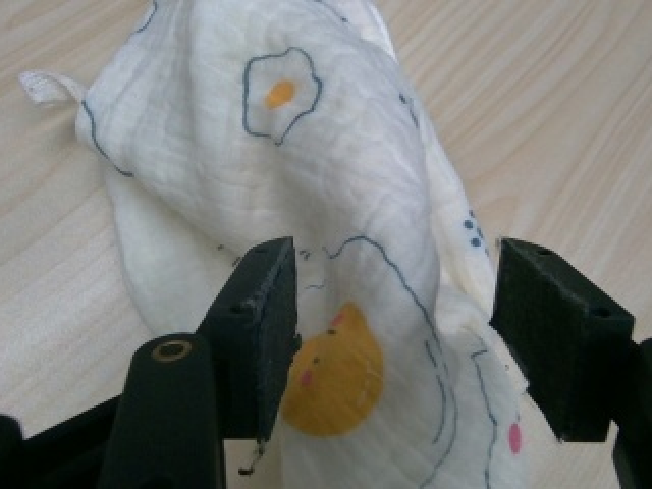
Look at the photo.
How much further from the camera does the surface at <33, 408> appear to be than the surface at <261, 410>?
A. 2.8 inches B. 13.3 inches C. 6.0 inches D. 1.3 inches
A

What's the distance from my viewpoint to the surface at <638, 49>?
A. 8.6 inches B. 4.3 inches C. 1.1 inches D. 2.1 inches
A

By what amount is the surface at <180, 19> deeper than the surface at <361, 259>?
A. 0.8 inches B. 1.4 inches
B

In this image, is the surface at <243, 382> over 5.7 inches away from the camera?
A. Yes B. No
B

